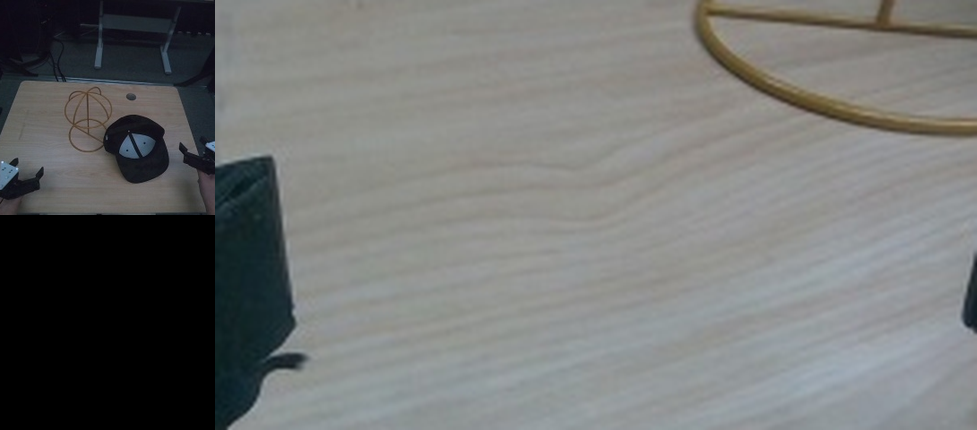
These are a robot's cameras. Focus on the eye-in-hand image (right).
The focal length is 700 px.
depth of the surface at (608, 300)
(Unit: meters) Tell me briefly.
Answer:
The camera sees the surface at (608, 300) at a depth of 0.186 m.
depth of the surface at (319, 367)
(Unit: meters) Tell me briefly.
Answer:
The camera sees the surface at (319, 367) at a depth of 0.168 m.
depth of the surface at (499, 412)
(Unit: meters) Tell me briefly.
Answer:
The camera sees the surface at (499, 412) at a depth of 0.160 m.
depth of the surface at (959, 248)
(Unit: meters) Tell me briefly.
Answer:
The camera sees the surface at (959, 248) at a depth of 0.202 m.
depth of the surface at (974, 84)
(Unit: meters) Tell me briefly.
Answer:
The camera sees the surface at (974, 84) at a depth of 0.266 m.
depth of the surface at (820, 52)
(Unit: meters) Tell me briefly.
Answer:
The camera sees the surface at (820, 52) at a depth of 0.284 m.
